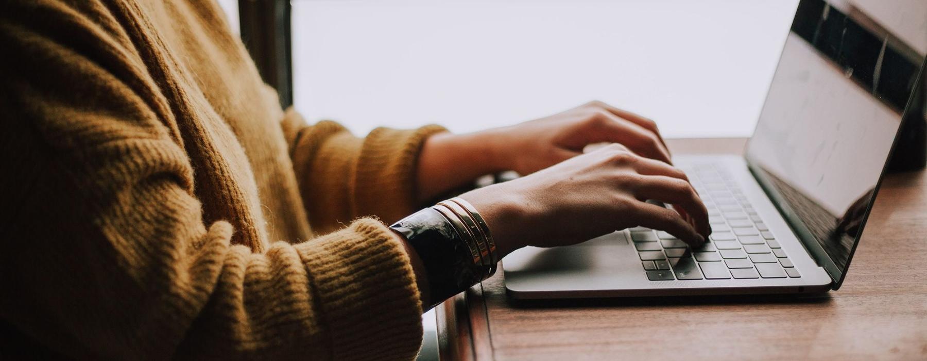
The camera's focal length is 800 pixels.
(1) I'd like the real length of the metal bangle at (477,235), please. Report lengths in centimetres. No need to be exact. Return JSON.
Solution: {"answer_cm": 6}
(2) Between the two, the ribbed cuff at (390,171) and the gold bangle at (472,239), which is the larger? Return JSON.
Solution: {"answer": "ribbed cuff"}
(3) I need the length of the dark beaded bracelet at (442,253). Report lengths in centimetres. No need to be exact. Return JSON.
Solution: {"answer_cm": 7}
